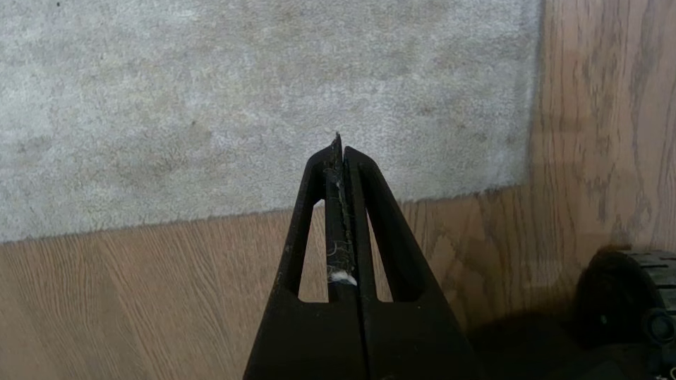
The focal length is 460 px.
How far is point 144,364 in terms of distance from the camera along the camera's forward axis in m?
0.606

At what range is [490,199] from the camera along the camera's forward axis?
0.517 metres

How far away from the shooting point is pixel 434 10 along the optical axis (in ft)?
1.376

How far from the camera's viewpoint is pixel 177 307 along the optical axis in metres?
0.561

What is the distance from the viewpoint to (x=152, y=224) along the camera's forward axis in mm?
506

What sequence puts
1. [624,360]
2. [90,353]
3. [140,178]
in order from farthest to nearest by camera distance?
1. [90,353]
2. [140,178]
3. [624,360]

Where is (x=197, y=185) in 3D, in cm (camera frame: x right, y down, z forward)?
(-15.2, -0.4, 48.2)

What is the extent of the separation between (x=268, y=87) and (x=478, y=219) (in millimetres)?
276

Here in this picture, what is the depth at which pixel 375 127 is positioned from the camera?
461mm

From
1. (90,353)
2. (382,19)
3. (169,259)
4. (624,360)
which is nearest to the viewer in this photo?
(624,360)

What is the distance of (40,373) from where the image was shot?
0.621 m

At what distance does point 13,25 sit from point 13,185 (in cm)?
17.8

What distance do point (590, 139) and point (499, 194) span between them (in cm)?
10.5

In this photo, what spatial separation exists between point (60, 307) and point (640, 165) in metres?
0.708

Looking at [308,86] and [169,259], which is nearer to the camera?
[308,86]

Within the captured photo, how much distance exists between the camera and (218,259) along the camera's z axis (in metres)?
0.532

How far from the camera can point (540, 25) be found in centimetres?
43.5

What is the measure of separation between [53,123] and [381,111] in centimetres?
33.7

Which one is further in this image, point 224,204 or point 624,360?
point 224,204

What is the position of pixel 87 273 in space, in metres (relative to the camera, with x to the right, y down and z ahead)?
(-0.310, 0.104, 0.538)

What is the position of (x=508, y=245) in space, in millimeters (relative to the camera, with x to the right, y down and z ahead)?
(195, 65, 542)

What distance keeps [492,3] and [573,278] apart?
340mm

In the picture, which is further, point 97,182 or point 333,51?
point 97,182
